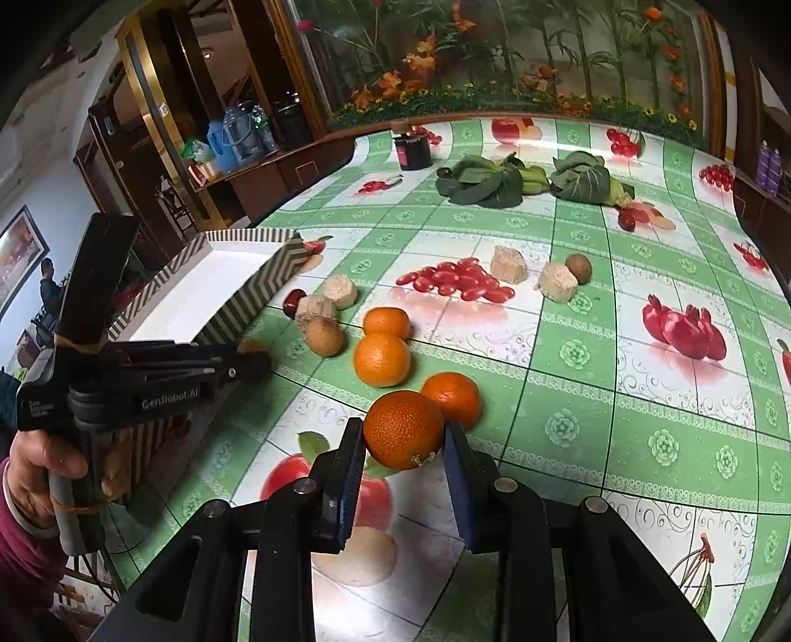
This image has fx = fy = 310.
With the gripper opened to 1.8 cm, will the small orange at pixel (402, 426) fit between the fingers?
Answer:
no
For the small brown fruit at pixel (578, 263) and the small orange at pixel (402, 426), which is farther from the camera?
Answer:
the small brown fruit
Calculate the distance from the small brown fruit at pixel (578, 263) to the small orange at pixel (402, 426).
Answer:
approx. 18.7 cm
